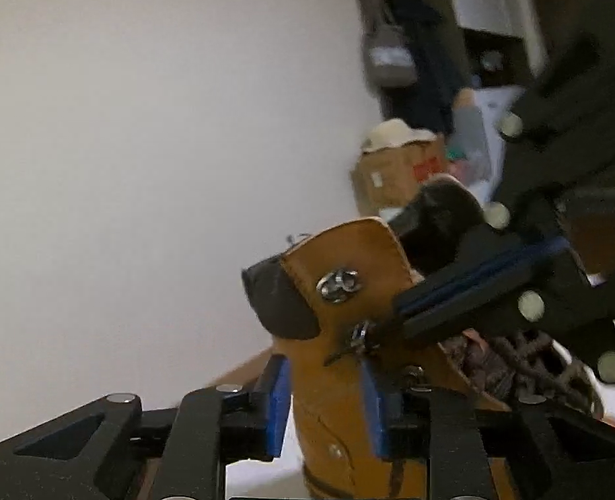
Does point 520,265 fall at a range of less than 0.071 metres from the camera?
no
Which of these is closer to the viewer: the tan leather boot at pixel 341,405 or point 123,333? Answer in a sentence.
Checking the tan leather boot at pixel 341,405 against point 123,333, the one with less depth is the tan leather boot at pixel 341,405.
